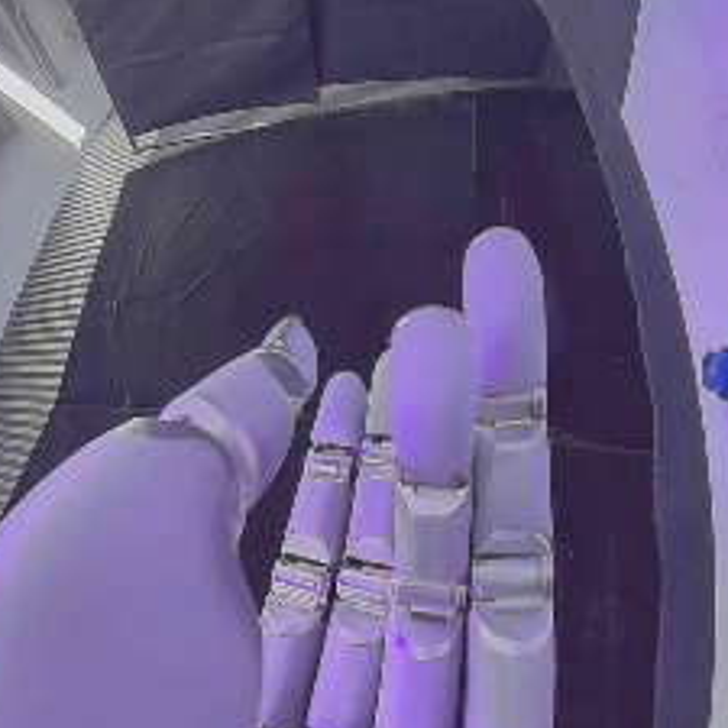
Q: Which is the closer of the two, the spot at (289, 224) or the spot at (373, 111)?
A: the spot at (289, 224)
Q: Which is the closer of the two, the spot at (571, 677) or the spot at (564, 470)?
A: the spot at (571, 677)
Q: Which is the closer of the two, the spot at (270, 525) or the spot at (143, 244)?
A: the spot at (270, 525)
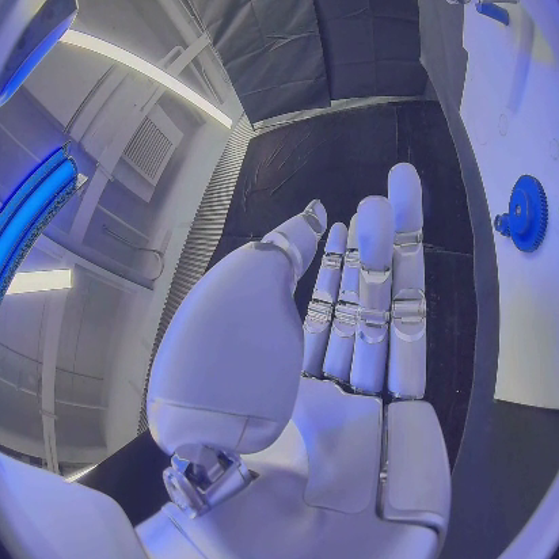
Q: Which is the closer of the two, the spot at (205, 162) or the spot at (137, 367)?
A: the spot at (137, 367)
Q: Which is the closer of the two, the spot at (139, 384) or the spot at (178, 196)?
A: the spot at (139, 384)
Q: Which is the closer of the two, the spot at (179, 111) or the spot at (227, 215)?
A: the spot at (227, 215)
